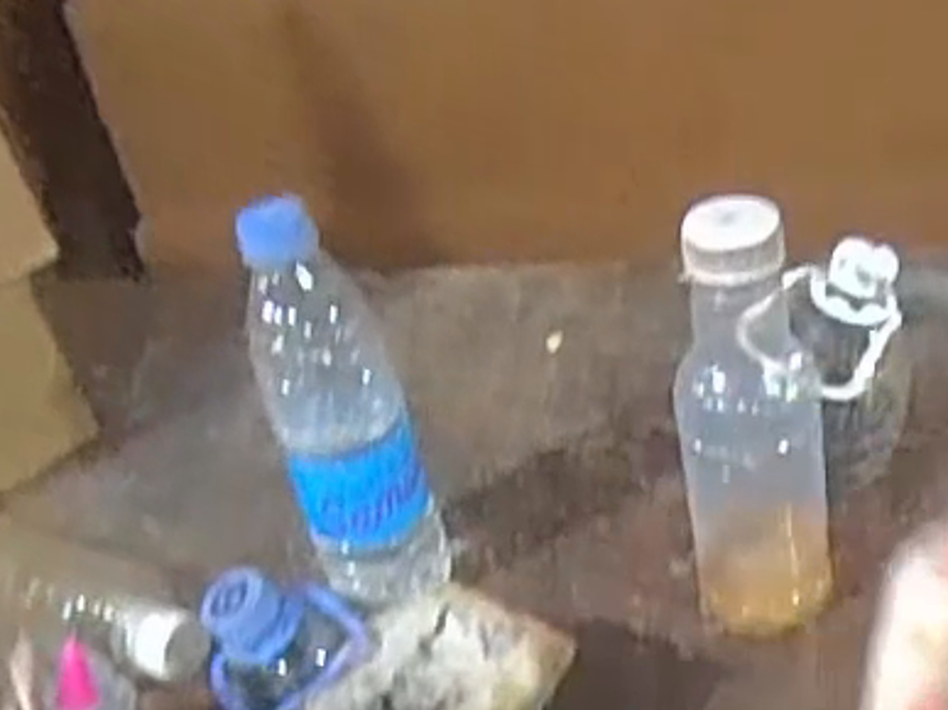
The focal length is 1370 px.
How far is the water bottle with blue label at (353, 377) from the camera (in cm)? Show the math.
Opposite edges: (261, 198), (401, 601)
Physical size ~ 20.2 cm
Size in pixels = sqrt((401 - 261)**2 + (601 - 198)**2) = 427 px
Depth = focal length * physical size / size in pixels = 1370 * 20.2 / 427 = 64.8 cm
